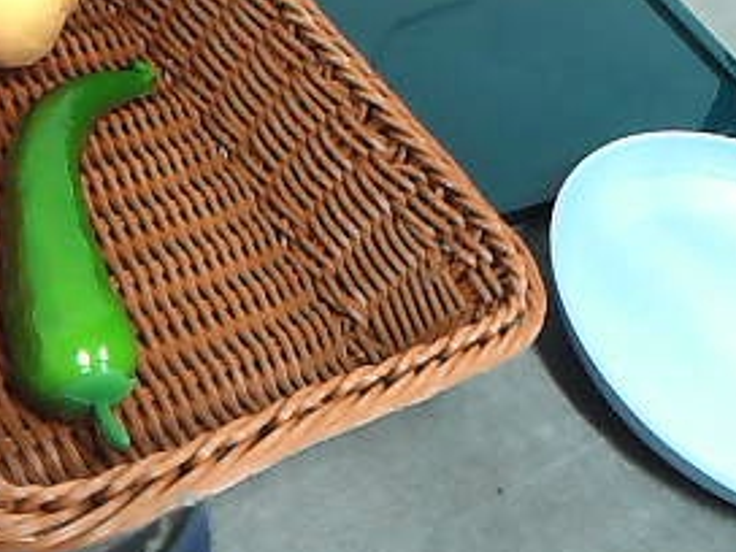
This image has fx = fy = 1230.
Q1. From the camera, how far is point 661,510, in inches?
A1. 16.6 in from the camera.

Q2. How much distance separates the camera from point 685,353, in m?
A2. Looks like 0.472 m.

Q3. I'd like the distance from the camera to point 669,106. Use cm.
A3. The camera is 58.6 cm from point 669,106.

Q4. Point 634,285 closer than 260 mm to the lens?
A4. no

